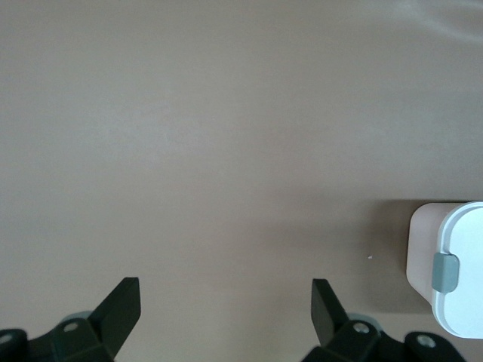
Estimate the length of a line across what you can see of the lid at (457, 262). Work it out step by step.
True size ≈ 21.9 cm
Opposite edges: (457, 207), (457, 335)
Size in the image = 335 - 207 = 128 px
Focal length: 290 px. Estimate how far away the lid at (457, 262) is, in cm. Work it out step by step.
Distance from the camera = focal length × true size / size in the image = 290 × 21.9 / 128 = 49.6 cm
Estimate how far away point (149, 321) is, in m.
0.65
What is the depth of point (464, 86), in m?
0.61
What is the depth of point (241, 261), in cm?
63.8
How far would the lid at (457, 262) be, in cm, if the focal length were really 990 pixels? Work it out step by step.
Distance from the camera = focal length × true size / size in the image = 990 × 21.9 / 128 = 169.4 cm
